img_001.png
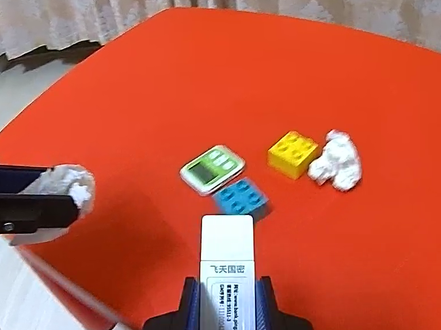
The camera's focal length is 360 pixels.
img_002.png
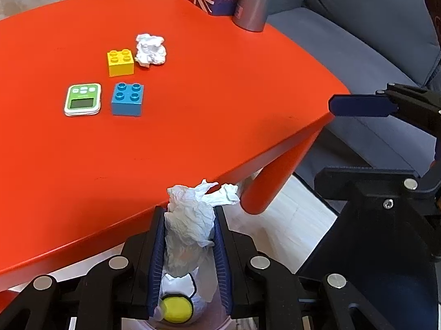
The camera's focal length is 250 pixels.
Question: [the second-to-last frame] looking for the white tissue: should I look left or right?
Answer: right

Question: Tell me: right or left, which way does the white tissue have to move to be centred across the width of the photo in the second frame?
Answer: right

